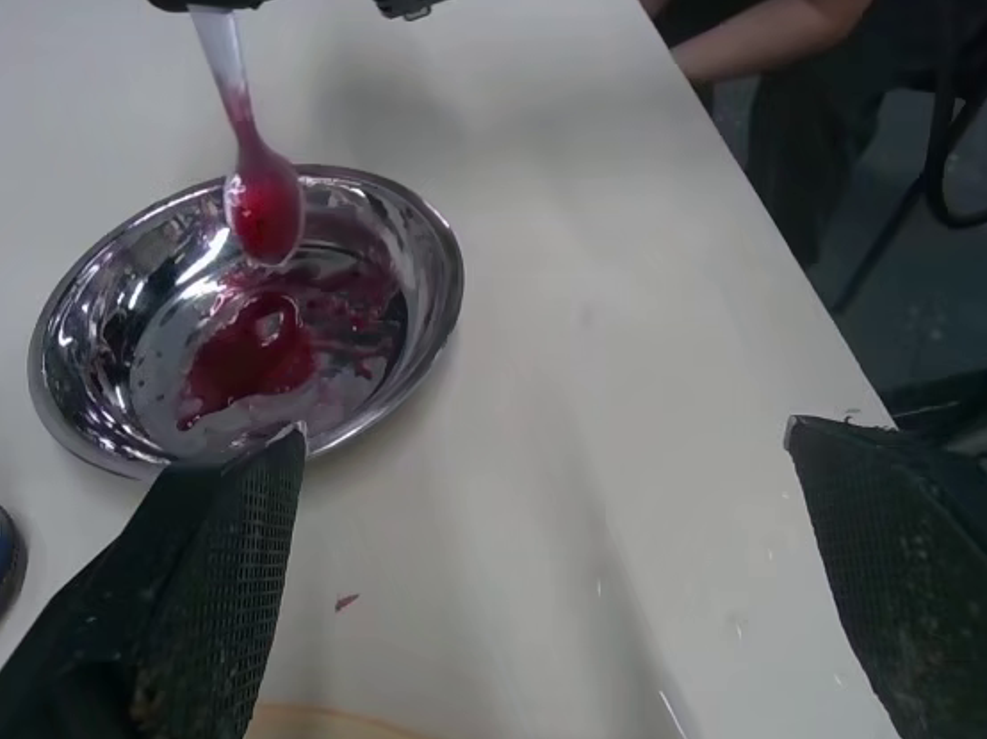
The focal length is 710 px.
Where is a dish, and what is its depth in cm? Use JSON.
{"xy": [405, 244], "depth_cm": 24.8}
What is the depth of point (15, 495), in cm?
21.4
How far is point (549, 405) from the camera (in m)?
0.221
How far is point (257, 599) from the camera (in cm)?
8.2
